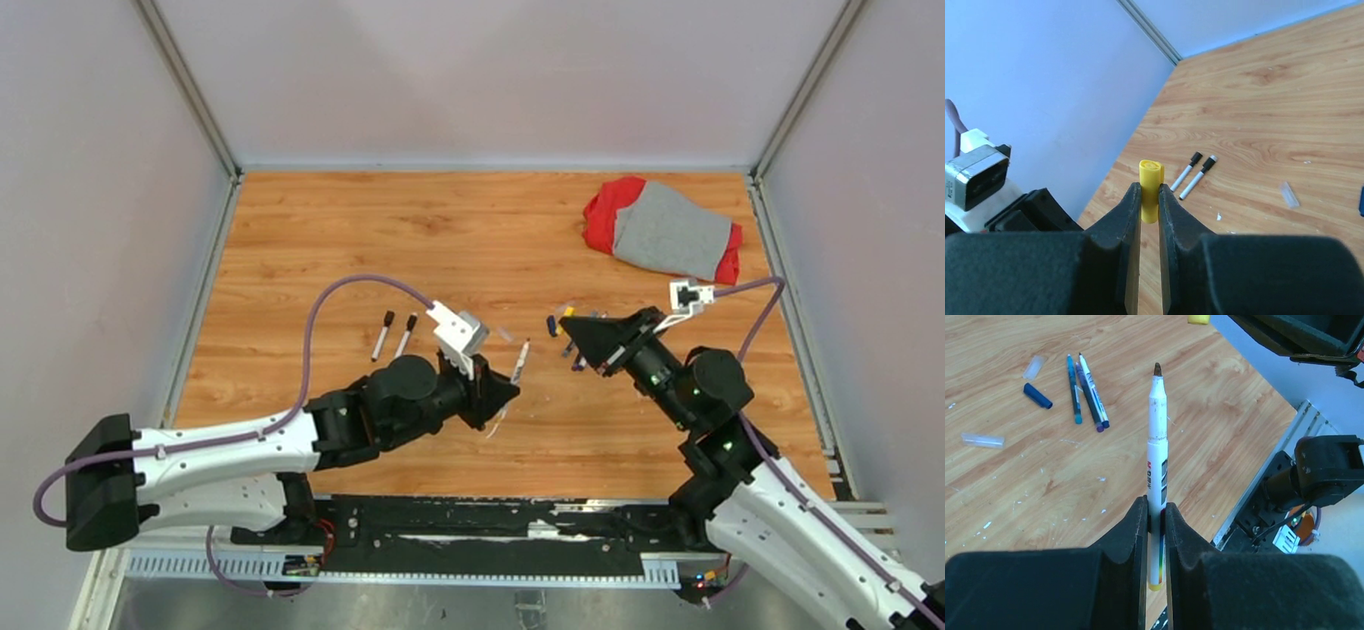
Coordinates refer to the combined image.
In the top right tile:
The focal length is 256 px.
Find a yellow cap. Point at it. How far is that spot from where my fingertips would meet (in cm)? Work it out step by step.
Where the fingertips would meet: pixel (1141, 189), depth ≈ 14.9 cm
Yellow cap: pixel (1152, 178), depth ≈ 13.7 cm
Ahead = object depth - fingertip depth = 13.7 - 14.9 = -1.2 cm
Right of the fingertips ≈ 0.6 cm
Down from the fingertips ≈ -0.7 cm
Total distance = √(ahead² + right² + down²) = √((-1.2)² + 0.6² + (-0.7)²) = 1.5 cm
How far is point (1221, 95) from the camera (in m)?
0.627
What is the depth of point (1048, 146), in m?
0.777
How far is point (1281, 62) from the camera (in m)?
0.539
